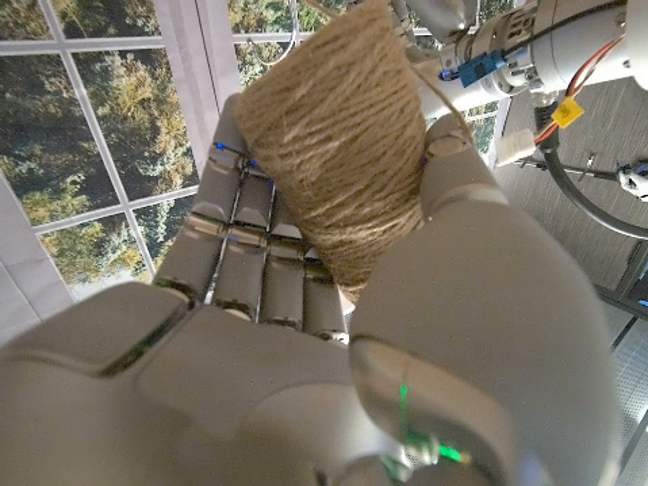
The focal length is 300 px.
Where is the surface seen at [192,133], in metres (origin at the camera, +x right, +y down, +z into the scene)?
(-0.214, -0.164, 0.496)

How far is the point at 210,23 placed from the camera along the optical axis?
0.456 meters

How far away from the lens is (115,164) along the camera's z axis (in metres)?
0.454

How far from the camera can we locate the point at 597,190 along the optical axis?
1616 mm

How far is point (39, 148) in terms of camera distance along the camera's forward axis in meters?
0.400

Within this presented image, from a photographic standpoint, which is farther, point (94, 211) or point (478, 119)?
point (478, 119)

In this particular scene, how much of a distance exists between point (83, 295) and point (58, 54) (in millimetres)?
322

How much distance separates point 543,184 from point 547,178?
1.81 inches

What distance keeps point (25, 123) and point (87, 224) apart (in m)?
0.136

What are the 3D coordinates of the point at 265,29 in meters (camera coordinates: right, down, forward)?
(-0.095, -0.323, 0.503)

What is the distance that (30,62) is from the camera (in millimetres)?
370

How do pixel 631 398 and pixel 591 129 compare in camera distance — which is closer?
pixel 631 398

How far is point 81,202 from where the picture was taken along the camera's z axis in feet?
1.466

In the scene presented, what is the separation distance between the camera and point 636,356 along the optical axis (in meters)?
1.438

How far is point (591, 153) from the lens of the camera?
1.599m

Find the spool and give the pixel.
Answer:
(340, 148)

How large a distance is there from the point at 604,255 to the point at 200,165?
2.125m
